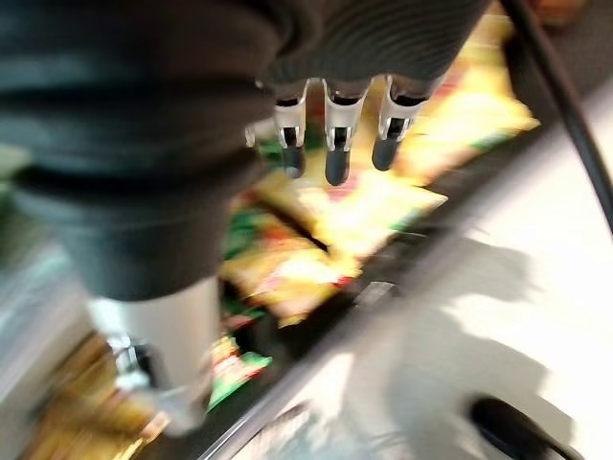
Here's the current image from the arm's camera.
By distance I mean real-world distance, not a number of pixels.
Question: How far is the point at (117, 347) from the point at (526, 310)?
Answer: approximately 67.4 cm

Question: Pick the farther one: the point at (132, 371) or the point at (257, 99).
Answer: the point at (132, 371)

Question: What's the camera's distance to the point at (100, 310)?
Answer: approximately 6.8 cm

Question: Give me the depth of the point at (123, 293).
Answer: approximately 6.6 cm

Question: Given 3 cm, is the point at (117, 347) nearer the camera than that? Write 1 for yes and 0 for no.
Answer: 0

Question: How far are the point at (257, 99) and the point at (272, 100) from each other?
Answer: approximately 0.7 cm

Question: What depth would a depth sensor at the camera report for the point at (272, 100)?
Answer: approximately 6.3 cm

